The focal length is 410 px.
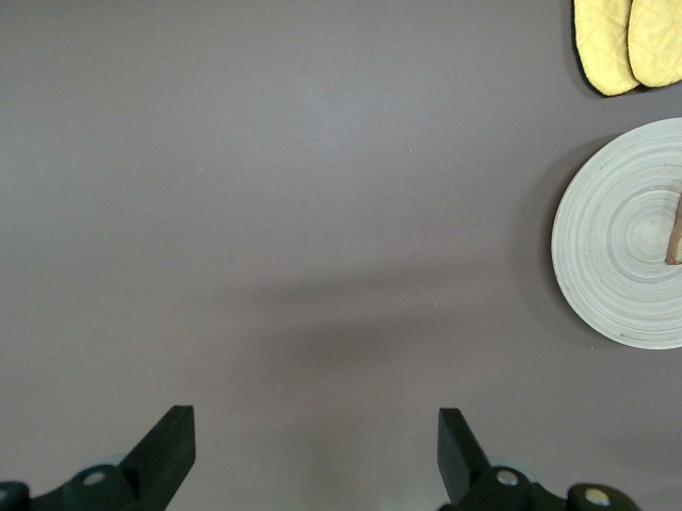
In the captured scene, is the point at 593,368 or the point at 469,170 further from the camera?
the point at 593,368

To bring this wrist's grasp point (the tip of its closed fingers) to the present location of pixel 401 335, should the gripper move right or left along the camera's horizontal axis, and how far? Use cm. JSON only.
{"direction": "right", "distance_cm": 9.0}

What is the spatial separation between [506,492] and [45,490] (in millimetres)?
789

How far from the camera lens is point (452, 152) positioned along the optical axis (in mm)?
540

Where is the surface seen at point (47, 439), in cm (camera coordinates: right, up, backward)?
(-44.8, -27.1, -61.8)

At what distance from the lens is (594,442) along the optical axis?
606 millimetres

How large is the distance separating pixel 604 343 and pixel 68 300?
764 mm

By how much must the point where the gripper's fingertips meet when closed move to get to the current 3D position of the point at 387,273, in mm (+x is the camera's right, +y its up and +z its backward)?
(69, 45, -401)

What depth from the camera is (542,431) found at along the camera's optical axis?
60.4cm

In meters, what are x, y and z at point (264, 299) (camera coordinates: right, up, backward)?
(-0.111, -0.055, -0.576)

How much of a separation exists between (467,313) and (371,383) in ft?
0.556

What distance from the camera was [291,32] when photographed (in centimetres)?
51.8

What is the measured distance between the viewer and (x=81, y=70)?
1.741 ft

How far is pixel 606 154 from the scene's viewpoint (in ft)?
1.661

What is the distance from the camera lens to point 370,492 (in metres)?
0.625

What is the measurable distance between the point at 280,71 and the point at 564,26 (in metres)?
0.360

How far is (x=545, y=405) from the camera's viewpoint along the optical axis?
59.7cm

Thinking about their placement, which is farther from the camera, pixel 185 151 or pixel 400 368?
pixel 400 368

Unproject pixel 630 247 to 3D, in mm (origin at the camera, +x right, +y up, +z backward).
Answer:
(379, 17, -543)

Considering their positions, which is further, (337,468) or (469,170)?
(337,468)

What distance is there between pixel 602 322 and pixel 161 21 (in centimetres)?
69.5

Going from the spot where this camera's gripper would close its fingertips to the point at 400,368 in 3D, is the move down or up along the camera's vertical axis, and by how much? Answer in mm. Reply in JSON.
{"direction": "down", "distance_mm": 93}

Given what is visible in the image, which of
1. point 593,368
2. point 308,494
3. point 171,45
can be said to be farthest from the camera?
point 308,494

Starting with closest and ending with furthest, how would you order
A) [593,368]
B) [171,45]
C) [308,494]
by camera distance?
[171,45], [593,368], [308,494]

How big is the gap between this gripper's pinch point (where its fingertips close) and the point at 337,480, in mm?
534

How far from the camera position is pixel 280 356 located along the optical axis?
59.0cm

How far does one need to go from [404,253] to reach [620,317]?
302mm
